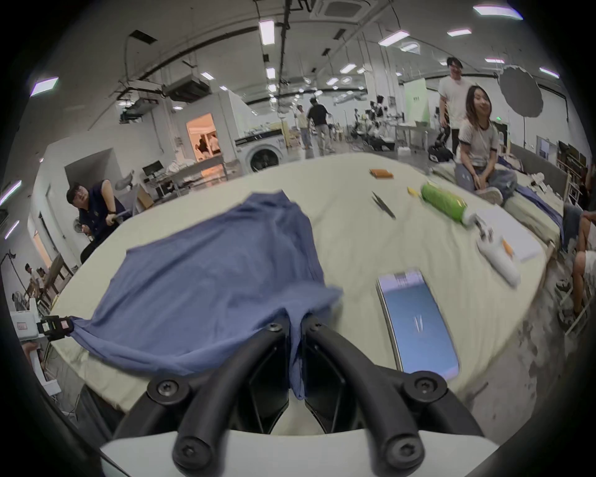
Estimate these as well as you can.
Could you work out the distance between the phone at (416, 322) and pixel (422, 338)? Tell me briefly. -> The direct distance between the phone at (416, 322) and pixel (422, 338) works out to 0.021 m.
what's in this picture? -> a gripper is holding part of a blue cloth on a pale table, with a phone and a few other items nearby and people in the room behind.
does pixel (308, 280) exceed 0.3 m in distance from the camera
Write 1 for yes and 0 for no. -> 0
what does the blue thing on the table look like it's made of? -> it looks like soft fabric.
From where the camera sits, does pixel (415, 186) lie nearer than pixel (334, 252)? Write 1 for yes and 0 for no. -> 0
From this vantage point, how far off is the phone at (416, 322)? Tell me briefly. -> The z-distance from the camera to the phone at (416, 322) is 0.164 m.
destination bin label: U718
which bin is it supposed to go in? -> it should go in bin U718.
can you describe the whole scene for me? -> it's a wide fisheye view of a big indoor workspace with white walls and ceiling lights. in front, a black gripper is at a blue cloth laid on a pale table, with a phone, a green bottle-like item and some small things to the right. several people are around the room, including a smiling person sitting at the right, and there's a front-loading washer-like machine in the back.
